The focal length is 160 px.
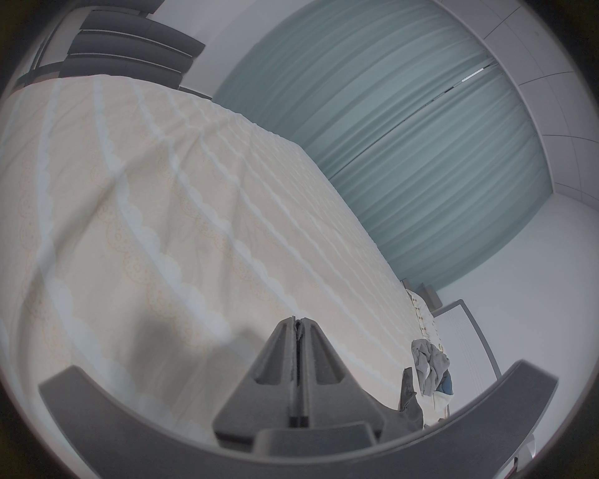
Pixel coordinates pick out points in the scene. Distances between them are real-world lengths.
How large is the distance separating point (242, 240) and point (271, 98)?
1745 mm

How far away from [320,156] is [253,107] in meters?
0.905

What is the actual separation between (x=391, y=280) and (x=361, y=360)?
30.01 inches

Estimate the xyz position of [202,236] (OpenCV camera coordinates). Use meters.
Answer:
(-0.092, -0.003, 0.141)

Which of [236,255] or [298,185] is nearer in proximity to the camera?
[236,255]

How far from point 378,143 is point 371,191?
416 millimetres

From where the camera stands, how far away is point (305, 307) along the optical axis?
199 millimetres

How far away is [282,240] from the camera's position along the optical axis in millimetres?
242

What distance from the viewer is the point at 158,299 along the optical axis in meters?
0.086

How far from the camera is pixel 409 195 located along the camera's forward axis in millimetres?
1215

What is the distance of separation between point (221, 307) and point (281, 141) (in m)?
0.806

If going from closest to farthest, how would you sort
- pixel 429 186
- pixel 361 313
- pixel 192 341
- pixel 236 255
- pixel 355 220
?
1. pixel 192 341
2. pixel 236 255
3. pixel 361 313
4. pixel 355 220
5. pixel 429 186

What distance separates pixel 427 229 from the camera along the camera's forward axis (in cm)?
126.4

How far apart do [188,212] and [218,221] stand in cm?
3.4

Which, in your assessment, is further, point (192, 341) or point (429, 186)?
point (429, 186)

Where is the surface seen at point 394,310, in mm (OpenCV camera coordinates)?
(381, 280, 554)

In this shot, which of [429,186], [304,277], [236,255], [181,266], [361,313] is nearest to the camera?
[181,266]

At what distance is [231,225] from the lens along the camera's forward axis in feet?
0.587

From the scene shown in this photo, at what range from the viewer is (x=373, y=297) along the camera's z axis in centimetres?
42.9

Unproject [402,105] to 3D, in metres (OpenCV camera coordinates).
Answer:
(0.861, -1.107, 0.940)

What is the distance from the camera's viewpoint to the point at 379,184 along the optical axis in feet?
4.140

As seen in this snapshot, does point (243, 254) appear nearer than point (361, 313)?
Yes

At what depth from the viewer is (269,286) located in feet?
0.569
